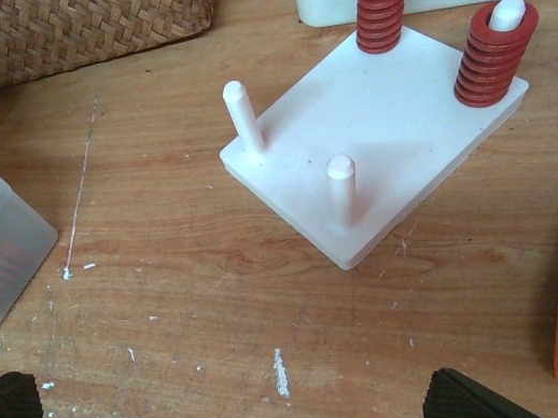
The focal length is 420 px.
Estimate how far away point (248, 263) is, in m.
0.27
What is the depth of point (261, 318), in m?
0.25
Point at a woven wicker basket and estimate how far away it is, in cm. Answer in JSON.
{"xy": [8, 38], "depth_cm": 35.9}
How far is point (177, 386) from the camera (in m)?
0.25
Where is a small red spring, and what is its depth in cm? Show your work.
Position in the image: (493, 54)
Opposite edges: (468, 41), (518, 63)
Apparent size = sqrt((518 - 468)**2 + (63 - 41)**2) = 55 px
Actual size ~ 2.9 cm
Depth = focal length * actual size / apparent size = 420 * 2.9 / 55 = 22.1 cm
